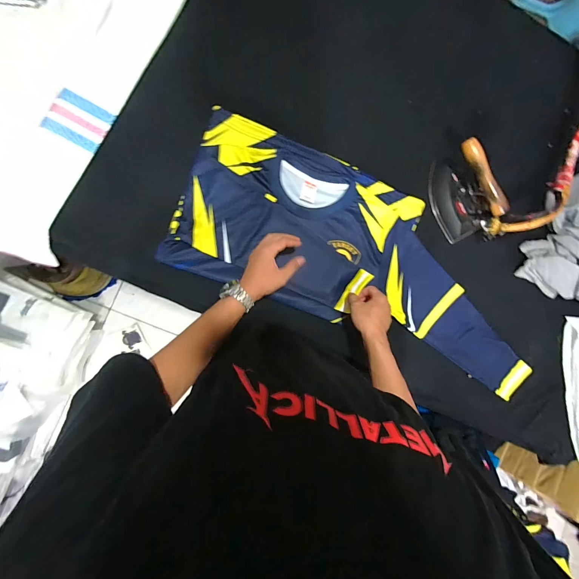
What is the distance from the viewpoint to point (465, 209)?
0.703 m

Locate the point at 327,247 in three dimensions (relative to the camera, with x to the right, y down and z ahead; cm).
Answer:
(8.8, -9.7, 67.6)

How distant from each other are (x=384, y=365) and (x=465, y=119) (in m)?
0.626

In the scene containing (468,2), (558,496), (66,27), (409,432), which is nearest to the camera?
(409,432)

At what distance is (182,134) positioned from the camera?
2.421ft

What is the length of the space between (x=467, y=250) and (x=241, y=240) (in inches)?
21.76

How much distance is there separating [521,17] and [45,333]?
1771 mm

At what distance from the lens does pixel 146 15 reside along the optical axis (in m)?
0.634

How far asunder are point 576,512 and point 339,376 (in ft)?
4.081

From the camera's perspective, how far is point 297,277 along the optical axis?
0.663m

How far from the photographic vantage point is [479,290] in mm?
745

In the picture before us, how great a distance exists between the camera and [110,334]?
1.340 meters

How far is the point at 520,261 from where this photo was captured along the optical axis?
2.444 ft

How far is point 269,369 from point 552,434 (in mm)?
765

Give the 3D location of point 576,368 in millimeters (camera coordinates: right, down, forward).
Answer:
(755, 207, 771)

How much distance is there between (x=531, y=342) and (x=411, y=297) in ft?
1.219

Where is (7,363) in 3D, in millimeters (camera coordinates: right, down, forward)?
(-980, 256, 1018)

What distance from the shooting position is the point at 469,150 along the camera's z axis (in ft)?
2.047

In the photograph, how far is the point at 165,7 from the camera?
0.635 m

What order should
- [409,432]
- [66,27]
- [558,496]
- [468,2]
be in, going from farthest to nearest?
1. [558,496]
2. [468,2]
3. [66,27]
4. [409,432]

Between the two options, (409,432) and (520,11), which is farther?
(520,11)

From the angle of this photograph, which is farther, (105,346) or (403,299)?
(105,346)

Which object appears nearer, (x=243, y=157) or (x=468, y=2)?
(x=243, y=157)
